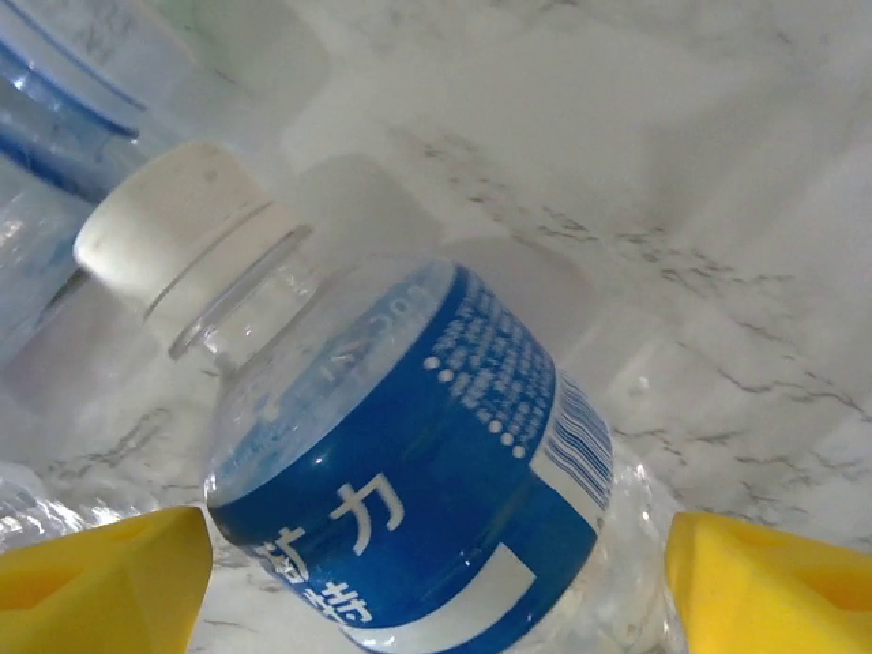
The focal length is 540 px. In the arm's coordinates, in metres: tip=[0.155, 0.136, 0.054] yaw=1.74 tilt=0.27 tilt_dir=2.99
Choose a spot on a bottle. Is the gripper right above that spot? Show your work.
Bottle: at (406, 462)
Where the gripper would land: (439, 538)
Offset right in the picture ≈ -0.006 m
Offset up in the picture ≈ 0.019 m
Picture right, in the arm's axes = (cos(yaw), sin(yaw)) = (cos(1.74), sin(1.74)) = (-0.168, 0.986)
Picture up, in the arm's axes = (-sin(yaw), cos(yaw)) = (-0.986, -0.168)
Move = offset right × picture right + offset up × picture up = -0.006 × (-0.168, 0.986) + 0.019 × (-0.986, -0.168) = (-0.018, -0.009) m
Goal = tip + move = (0.155, 0.136) + (-0.018, -0.009) = (0.137, 0.127) m
Distance to move = √((-0.018)² + (-0.009)²) = 0.02012 m
Lined up (within 0.02 m)? 0.02012 ≥ 0.02, so no
